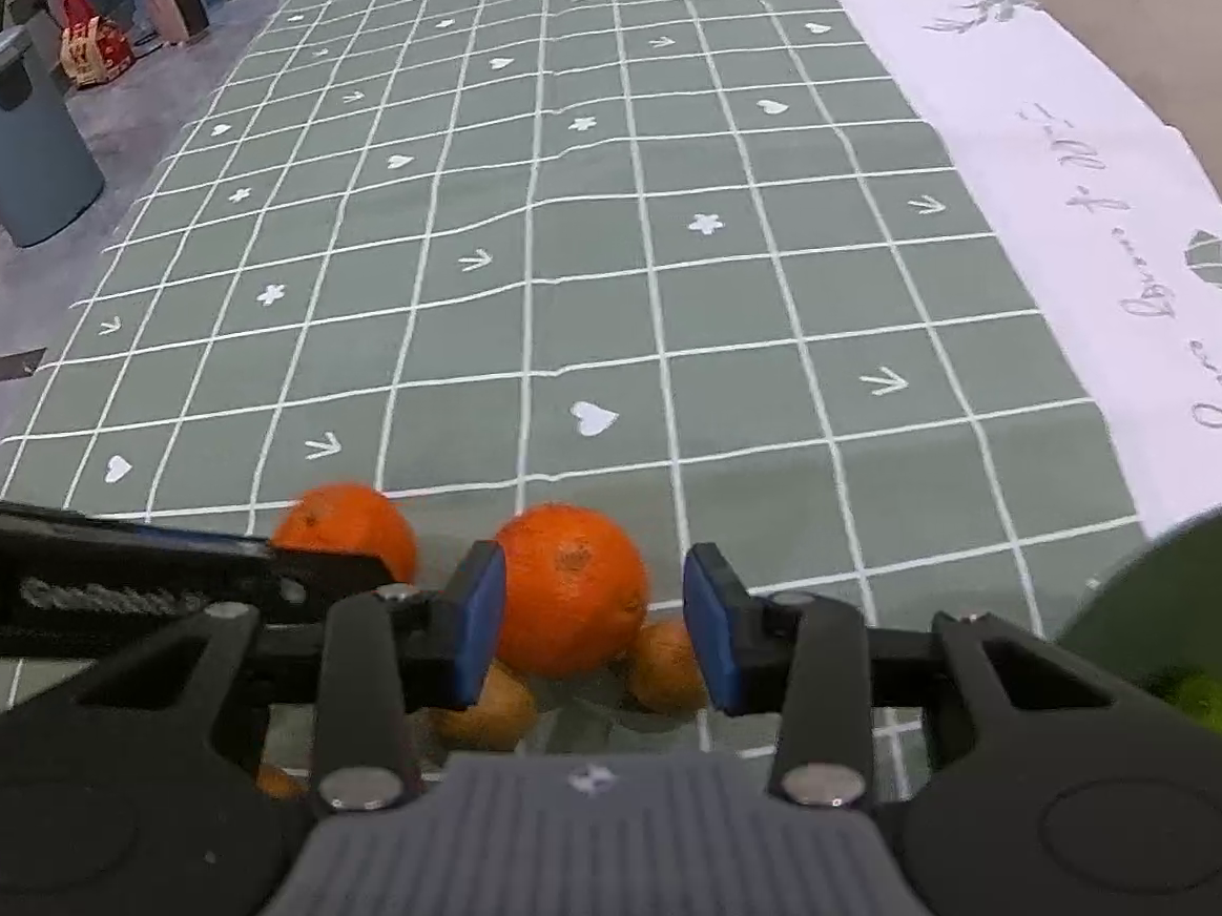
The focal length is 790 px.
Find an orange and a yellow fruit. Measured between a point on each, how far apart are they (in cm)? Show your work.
Orange: at (574, 617), depth: about 18.1 cm
Yellow fruit: at (503, 711), depth: about 18.4 cm
Gap in the image plane: about 3.2 cm
Depth gap = 18.4 - 18.1 = 0.3 cm
Total distance = sqrt(gap in the image plane^2 + depth gap^2) = sqrt(3.2^2 + 0.3^2) = 3.2 cm
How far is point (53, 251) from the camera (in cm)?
124.0
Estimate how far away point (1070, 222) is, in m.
0.295
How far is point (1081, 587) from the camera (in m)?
0.192
